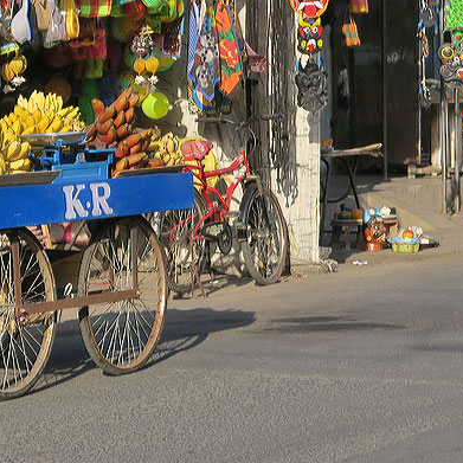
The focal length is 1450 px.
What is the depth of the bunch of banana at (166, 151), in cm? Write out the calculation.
Endpoints: (167, 132), (167, 165)
Actual size ~ 26.2 cm
Apparent size = 165 - 132 = 33 px
Depth = focal length * actual size / apparent size = 1450 * 26.2 / 33 = 1151.2 cm
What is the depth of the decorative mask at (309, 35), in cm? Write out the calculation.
Endpoints: (309, 17), (309, 54)
Actual size ~ 31.5 cm
Apparent size = 54 - 17 = 37 px
Depth = focal length * actual size / apparent size = 1450 * 31.5 / 37 = 1234.5 cm
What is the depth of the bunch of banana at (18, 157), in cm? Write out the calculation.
Endpoints: (17, 139), (17, 171)
Actual size ~ 18.9 cm
Apparent size = 171 - 139 = 32 px
Depth = focal length * actual size / apparent size = 1450 * 18.9 / 32 = 856.4 cm
